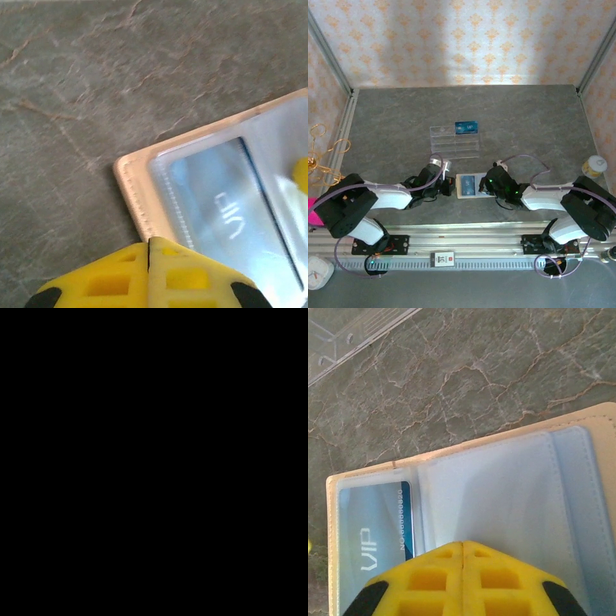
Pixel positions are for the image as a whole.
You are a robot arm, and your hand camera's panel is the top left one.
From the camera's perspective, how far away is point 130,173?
11.1 cm

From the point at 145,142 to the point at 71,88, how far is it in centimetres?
4.0

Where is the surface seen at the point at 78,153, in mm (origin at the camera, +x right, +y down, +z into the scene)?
(-31, 0, 108)

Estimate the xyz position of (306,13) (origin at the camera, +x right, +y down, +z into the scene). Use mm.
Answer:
(133, -123, 235)

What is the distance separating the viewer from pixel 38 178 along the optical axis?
0.10 metres

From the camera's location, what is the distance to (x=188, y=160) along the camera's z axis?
12.4 cm

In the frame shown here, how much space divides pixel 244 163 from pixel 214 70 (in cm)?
5.8

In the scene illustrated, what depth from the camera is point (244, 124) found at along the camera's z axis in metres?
0.15

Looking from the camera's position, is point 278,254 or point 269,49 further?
point 269,49

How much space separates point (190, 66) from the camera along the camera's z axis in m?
0.15

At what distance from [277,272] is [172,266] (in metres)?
0.09

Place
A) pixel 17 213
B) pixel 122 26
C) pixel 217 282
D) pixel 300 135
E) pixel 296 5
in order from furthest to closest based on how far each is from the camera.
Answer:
pixel 296 5
pixel 300 135
pixel 122 26
pixel 17 213
pixel 217 282

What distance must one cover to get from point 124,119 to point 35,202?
5.2cm

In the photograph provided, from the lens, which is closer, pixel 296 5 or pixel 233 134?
pixel 233 134

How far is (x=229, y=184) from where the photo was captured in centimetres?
13.2

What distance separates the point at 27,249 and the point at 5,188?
22 millimetres

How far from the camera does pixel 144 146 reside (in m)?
0.12

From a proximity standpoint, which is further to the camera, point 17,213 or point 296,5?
point 296,5

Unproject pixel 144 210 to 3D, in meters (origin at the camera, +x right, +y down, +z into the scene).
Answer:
(-0.004, 0.023, 0.109)

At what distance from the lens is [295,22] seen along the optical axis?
8.76 inches

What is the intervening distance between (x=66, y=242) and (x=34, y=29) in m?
0.09

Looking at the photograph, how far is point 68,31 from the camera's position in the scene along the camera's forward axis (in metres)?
0.12

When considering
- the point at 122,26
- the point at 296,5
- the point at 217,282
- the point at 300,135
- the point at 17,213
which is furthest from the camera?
the point at 296,5
